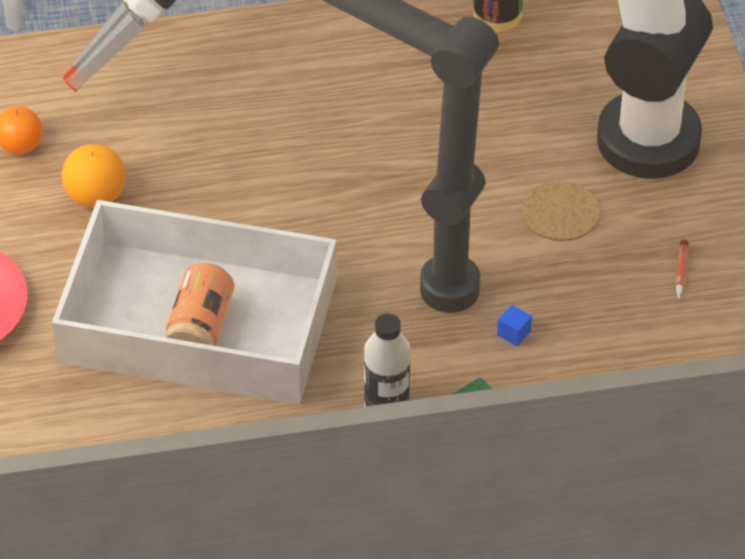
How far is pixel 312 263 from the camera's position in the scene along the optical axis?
376.2cm

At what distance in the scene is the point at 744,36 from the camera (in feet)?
16.14

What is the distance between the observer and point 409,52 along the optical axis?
13.268 ft

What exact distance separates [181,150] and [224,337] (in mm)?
319

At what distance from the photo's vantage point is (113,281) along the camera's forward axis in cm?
377.9

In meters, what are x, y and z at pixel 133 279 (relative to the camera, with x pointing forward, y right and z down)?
(3.781, -0.293, 0.001)

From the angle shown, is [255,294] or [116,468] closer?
[116,468]

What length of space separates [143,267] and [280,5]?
0.49 m

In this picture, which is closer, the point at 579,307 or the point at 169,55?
the point at 579,307

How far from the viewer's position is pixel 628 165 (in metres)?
3.88

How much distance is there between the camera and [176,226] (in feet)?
12.36

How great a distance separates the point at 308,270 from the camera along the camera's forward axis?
12.384 feet

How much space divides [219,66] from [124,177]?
0.26 meters

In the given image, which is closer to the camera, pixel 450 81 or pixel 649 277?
pixel 450 81

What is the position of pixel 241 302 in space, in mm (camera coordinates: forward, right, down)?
(3758, -160, 28)

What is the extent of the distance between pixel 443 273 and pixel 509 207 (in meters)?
0.19

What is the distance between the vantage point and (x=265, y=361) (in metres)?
3.61
